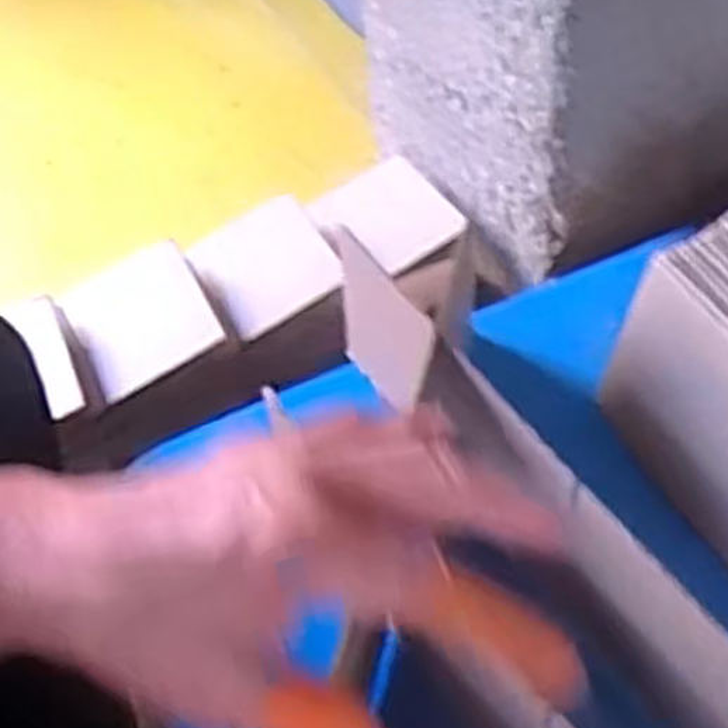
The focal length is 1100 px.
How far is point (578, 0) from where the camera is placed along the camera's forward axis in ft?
1.758

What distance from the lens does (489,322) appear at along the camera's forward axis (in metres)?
0.579

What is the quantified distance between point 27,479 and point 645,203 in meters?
0.467

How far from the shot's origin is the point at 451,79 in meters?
0.682

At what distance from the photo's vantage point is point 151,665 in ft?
0.991

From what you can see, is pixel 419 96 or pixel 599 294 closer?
pixel 599 294

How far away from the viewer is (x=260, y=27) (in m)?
1.287

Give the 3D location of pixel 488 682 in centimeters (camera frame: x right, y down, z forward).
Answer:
(4.6, 11.7, 41.4)

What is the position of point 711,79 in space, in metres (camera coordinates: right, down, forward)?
(0.195, -0.160, 0.605)

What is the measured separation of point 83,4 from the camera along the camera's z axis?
4.518 feet

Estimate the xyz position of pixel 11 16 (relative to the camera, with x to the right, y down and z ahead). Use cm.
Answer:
(-43.8, -43.5, 136.8)

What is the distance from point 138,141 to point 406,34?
554 mm

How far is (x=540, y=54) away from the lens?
22.71 inches

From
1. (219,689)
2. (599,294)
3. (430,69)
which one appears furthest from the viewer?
(430,69)

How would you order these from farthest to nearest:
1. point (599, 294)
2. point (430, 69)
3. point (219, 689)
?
1. point (430, 69)
2. point (599, 294)
3. point (219, 689)

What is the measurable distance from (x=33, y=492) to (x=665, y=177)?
0.464 metres

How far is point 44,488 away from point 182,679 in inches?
2.98

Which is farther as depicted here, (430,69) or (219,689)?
(430,69)

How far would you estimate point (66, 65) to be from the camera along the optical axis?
1.306m

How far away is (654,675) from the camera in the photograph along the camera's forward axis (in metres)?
0.428

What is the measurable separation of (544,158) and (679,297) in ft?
0.619

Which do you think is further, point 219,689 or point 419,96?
point 419,96

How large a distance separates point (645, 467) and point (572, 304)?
92 millimetres
